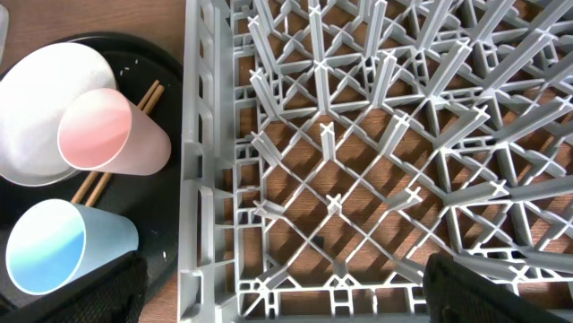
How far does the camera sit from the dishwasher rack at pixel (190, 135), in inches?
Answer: About 8.9 in from the camera.
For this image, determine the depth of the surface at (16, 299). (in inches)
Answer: The surface at (16, 299) sits about 12.9 in away.
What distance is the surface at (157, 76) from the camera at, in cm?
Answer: That's 36.2 cm.
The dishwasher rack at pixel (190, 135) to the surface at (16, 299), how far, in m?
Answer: It's about 0.307 m.
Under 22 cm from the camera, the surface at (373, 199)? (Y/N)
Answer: N
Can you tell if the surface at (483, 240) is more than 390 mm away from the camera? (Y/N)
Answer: N
